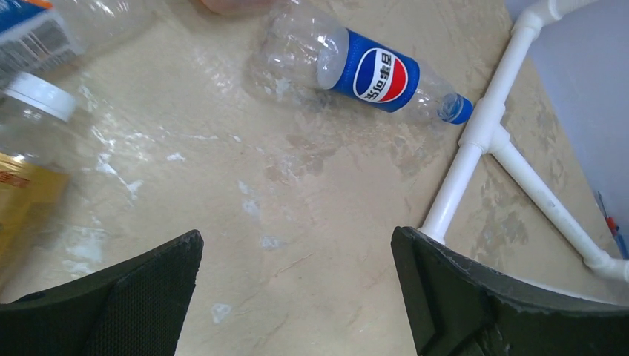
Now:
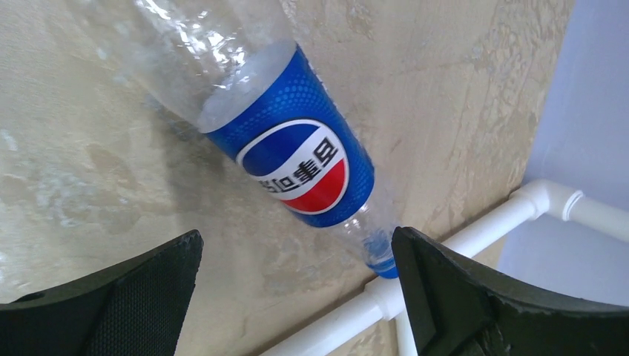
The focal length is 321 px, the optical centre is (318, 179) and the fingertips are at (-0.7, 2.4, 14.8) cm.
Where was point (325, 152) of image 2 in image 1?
[386, 59]
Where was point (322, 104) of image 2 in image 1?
[370, 40]
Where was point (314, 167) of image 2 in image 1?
[386, 68]
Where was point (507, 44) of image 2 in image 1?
out of view
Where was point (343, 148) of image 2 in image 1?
[392, 53]
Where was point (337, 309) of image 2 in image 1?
[450, 169]
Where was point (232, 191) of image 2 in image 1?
[353, 125]
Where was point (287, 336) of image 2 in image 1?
[435, 200]
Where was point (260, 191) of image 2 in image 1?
[364, 117]
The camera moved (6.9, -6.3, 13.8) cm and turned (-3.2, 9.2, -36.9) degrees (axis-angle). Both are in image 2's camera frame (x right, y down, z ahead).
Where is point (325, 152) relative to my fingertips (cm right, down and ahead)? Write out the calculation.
In image 1: (386, 59)
Lens distortion: small
Without the rotation = (386, 59) rotated by (3.2, -9.2, 36.9) degrees = (400, 93)
Disparity in x = 400 - 325 = 75 px
Pixels from centre = 400 - 318 = 82 px
Depth = (focal length × move right - pixels from centre × move ahead) / disparity = (321 × 6.9 - 82 × 13.8) / 75 = (2214.9 - 1131.6) / 75 = 1083.3 / 75 = 14.4 cm
Right of the camera = (x - centre x) × depth / focal length = (325 - 318) × 14.4 / 321 = 0.3 cm
Down from the camera = (y - centre y) × depth / focal length = (152 - 179) × 14.4 / 321 = -1.2 cm
Offset = (right, down, depth) - fingertips = (0.3, -1.2, 14.4) - (-0.7, 2.4, 14.8) = (1.0, -3.6, -0.4) cm
Would the fingertips close on that exact spot? no
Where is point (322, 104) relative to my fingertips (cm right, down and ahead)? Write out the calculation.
In image 1: (370, 40)
Lens distortion: small
Without the rotation = (370, 40) rotated by (3.2, -9.2, 36.9) degrees = (399, 68)
Disparity in x = 399 - 322 = 77 px
Pixels from centre = 399 - 318 = 81 px
Depth = (focal length × move right - pixels from centre × move ahead) / disparity = (321 × 6.9 - 81 × 13.8) / 77 = (2214.9 - 1117.8) / 77 = 1097.1 / 77 = 14.2 cm
Right of the camera = (x - centre x) × depth / focal length = (322 - 318) × 14.2 / 321 = 0.2 cm
Down from the camera = (y - centre y) × depth / focal length = (104 - 179) × 14.2 / 321 = -3.3 cm
Offset = (right, down, depth) - fingertips = (0.2, -3.3, 14.2) - (-0.7, 2.4, 14.8) = (0.9, -5.7, -0.6) cm
Would the fingertips close on that exact spot? no
